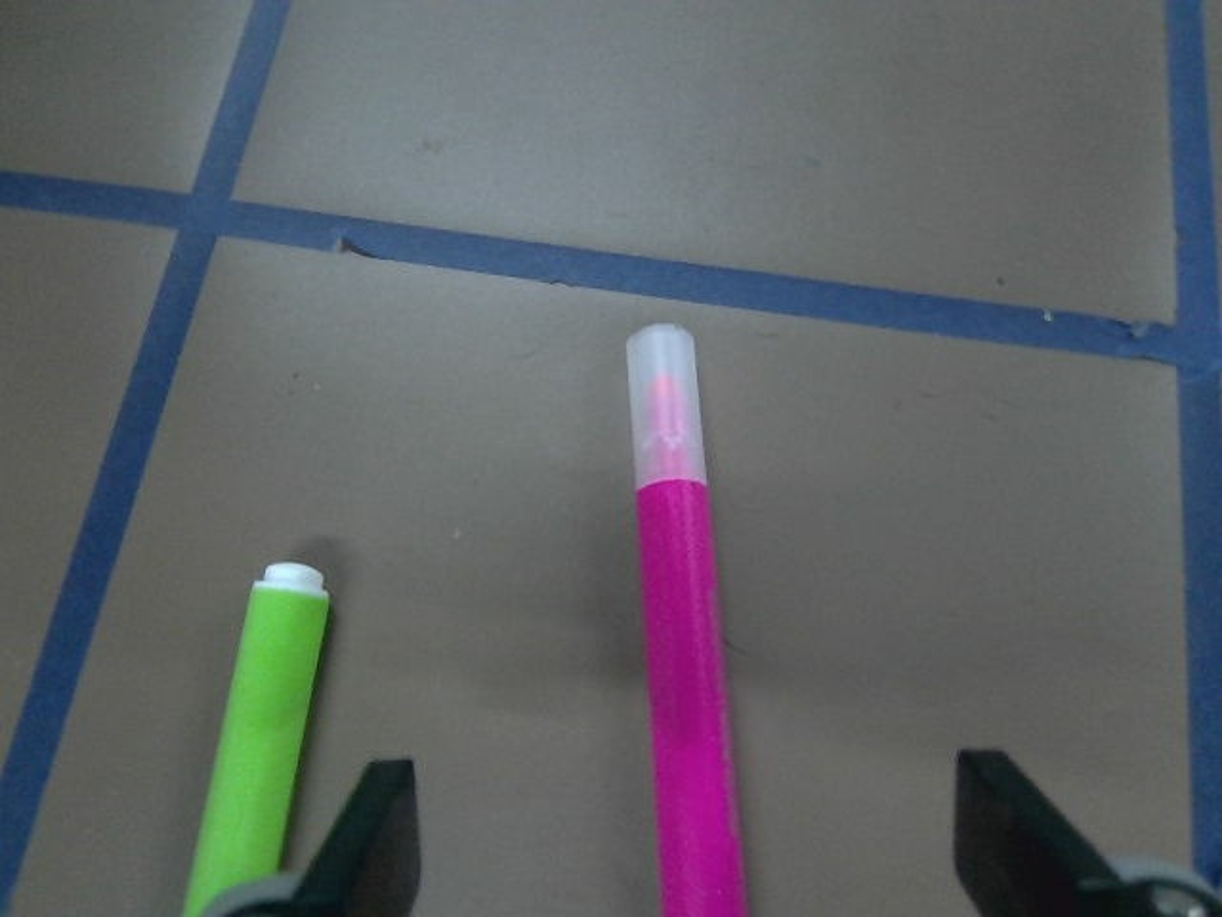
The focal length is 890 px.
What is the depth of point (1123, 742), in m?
0.18
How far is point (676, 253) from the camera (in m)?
0.21
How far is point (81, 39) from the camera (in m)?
0.24
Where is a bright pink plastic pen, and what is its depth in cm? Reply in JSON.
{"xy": [694, 763], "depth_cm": 17.0}
